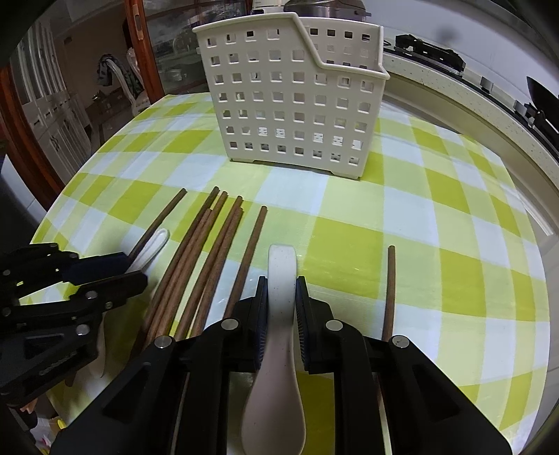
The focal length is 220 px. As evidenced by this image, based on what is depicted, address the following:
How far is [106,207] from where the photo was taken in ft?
0.668

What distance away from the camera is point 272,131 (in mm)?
179

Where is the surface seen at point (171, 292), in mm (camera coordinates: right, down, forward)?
(-81, 45, 140)

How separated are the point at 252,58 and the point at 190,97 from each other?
0.371 metres

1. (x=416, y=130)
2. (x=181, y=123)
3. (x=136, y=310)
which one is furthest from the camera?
(x=181, y=123)

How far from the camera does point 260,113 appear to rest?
16.8cm

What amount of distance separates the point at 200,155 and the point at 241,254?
152 millimetres

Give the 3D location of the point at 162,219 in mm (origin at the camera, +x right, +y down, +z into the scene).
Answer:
(-113, -12, 184)

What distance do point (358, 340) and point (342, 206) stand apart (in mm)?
130

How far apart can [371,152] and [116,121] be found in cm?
420.2

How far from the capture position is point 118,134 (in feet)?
1.104

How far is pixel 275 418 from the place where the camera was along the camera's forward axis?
3.18 inches

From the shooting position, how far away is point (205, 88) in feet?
3.383

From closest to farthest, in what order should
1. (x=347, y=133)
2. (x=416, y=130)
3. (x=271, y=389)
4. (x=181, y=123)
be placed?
(x=271, y=389) → (x=347, y=133) → (x=416, y=130) → (x=181, y=123)

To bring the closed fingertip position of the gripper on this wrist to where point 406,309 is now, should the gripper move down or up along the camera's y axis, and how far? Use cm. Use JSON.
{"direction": "down", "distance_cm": 1.8}

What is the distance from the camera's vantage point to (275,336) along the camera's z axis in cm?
11.3

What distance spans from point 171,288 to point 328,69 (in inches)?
7.67

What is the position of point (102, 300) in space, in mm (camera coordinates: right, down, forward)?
(-107, 41, 91)

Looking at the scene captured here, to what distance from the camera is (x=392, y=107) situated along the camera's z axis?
40.1 cm

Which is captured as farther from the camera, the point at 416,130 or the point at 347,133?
the point at 416,130

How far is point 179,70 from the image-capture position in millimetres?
836

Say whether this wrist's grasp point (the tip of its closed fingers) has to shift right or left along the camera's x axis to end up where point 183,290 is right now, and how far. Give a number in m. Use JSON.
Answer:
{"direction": "left", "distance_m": 0.072}

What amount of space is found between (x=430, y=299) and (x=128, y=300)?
238mm

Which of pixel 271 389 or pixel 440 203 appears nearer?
pixel 271 389

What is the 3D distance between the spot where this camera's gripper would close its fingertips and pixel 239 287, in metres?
0.032

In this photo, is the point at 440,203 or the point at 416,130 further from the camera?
the point at 416,130

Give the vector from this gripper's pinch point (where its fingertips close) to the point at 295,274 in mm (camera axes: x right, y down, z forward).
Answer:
(7, -12, -7)
